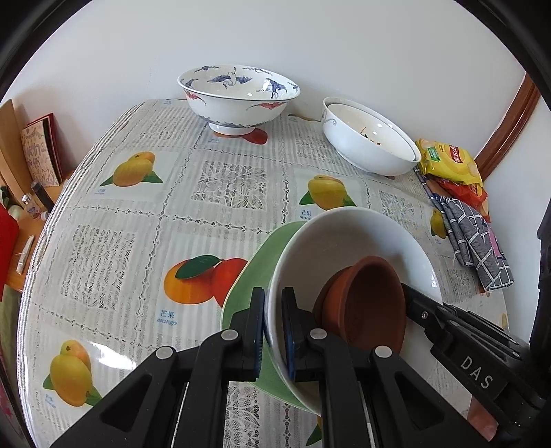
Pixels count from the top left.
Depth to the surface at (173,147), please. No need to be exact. ~25 cm
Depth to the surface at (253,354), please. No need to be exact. ~7 cm
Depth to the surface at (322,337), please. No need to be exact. ~8 cm
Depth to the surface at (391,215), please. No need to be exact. ~28 cm
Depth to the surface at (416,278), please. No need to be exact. ~13 cm
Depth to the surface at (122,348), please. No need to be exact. ~12 cm
